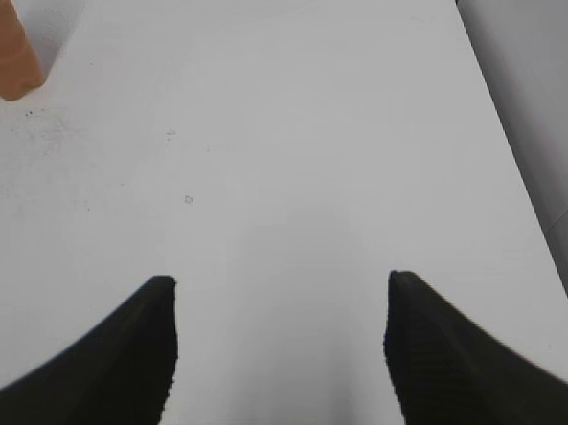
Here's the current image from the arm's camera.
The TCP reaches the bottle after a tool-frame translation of 25 centimeters to the left, 1 centimeter up and 37 centimeters forward.
